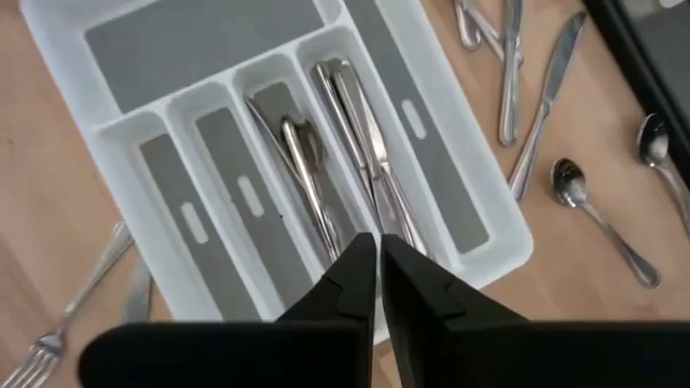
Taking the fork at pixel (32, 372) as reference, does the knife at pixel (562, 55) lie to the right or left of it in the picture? Right.
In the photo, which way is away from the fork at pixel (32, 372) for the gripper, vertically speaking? Up.
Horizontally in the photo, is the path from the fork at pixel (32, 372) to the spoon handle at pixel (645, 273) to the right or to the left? Right.
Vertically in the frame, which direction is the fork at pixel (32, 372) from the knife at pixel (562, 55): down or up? Down.
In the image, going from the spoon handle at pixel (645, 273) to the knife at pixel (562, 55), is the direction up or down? Up.
